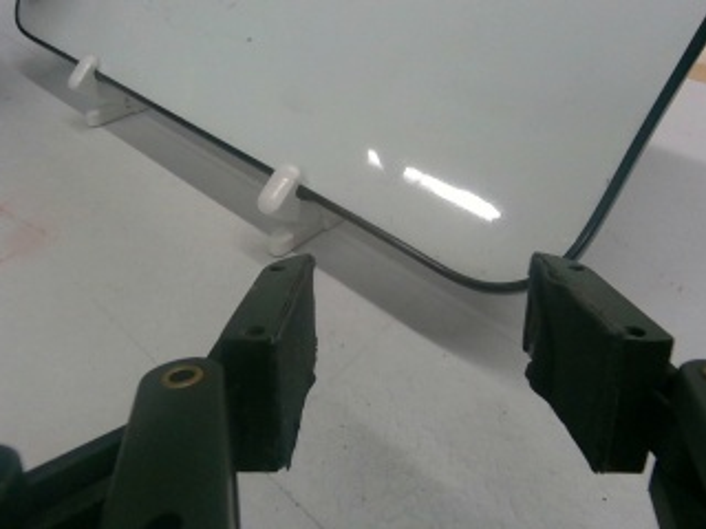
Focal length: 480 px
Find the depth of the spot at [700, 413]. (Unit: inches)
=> 2.3
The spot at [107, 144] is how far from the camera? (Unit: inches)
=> 11.1
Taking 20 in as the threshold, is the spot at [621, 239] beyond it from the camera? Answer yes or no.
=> No
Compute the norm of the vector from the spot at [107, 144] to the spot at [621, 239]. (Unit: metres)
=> 0.279
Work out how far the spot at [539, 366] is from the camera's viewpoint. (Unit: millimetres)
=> 92
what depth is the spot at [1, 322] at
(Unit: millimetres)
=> 190
